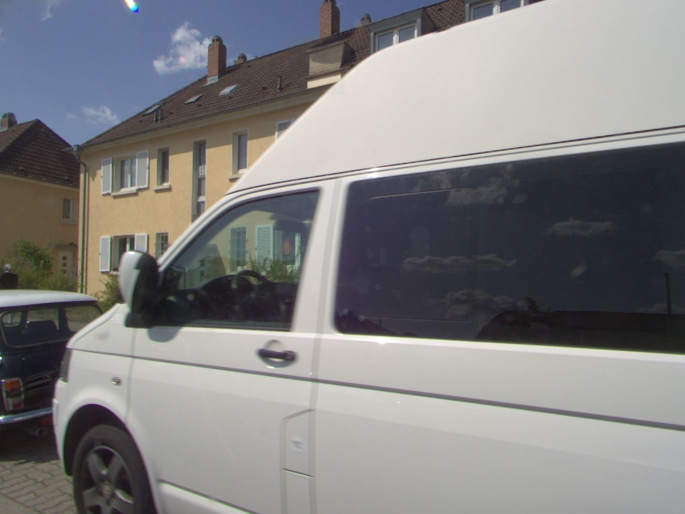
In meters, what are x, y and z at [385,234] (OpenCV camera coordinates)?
(0.17, -0.09, 1.89)

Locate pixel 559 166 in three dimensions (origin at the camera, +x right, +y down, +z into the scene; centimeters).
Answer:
(70, -28, 151)

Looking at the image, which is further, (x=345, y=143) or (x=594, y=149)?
(x=345, y=143)

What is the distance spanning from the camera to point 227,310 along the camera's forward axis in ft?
8.83

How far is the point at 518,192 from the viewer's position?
1505 mm

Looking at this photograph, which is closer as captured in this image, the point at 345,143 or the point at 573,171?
the point at 573,171

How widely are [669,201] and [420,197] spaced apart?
75 centimetres

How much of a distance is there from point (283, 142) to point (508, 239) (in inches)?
43.7

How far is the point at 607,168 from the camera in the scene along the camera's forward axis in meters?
1.40

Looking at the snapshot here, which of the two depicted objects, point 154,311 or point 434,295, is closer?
point 434,295

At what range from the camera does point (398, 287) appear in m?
1.79

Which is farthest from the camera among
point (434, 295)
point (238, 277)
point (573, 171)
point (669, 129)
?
point (238, 277)

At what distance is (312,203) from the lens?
2.05 meters

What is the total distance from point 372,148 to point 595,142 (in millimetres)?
795

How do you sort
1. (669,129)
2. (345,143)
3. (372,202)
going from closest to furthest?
(669,129) < (372,202) < (345,143)

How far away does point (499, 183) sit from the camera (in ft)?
5.21

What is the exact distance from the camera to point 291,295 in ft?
6.05

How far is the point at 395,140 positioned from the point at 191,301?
4.05 feet

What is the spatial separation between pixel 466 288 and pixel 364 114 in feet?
2.82

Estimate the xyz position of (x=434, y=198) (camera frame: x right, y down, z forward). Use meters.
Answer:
(0.33, -0.20, 1.65)

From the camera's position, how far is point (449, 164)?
5.14 ft

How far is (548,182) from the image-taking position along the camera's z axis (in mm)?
1476

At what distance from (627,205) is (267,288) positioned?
5.79ft
